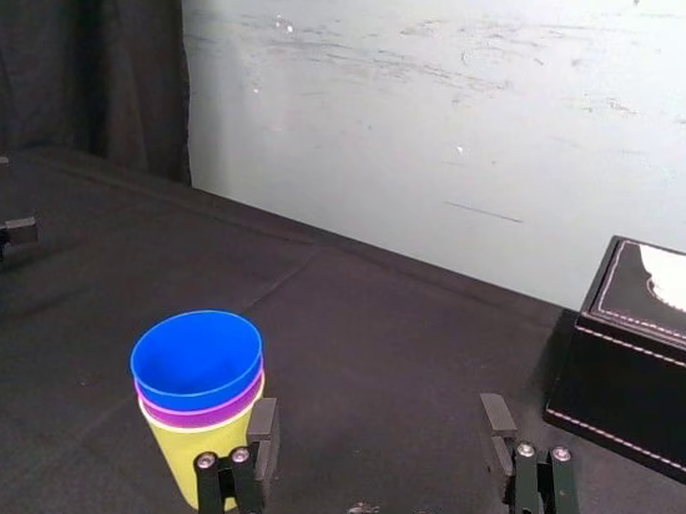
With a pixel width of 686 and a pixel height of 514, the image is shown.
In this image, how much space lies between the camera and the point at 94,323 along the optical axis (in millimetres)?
422

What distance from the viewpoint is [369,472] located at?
30.5 cm

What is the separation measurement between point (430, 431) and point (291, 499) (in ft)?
0.341

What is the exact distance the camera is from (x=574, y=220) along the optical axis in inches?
26.33

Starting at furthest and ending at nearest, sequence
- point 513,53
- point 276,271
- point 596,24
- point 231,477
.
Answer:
point 513,53
point 596,24
point 276,271
point 231,477

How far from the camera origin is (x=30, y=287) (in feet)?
1.526

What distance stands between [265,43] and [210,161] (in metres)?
0.298

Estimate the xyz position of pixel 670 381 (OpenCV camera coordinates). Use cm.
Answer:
(18.8, 7.1, 27.8)

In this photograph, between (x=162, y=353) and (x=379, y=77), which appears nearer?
(x=162, y=353)

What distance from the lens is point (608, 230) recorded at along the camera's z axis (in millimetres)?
649

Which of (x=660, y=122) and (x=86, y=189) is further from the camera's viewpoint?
(x=86, y=189)

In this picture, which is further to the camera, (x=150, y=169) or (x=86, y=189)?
(x=150, y=169)

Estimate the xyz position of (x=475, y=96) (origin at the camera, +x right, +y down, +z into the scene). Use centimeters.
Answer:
(18.4, -22.2, 67.6)

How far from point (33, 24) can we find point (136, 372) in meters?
0.745

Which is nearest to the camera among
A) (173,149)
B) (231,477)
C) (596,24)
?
(231,477)

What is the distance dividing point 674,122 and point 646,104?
37mm

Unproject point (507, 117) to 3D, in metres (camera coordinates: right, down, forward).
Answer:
(0.223, -0.190, 0.665)

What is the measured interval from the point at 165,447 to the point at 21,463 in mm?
130

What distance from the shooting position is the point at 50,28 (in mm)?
749

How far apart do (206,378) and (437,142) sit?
55.8 cm

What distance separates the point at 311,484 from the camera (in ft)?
0.974

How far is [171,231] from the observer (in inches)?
22.39

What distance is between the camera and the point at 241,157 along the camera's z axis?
3.235 feet
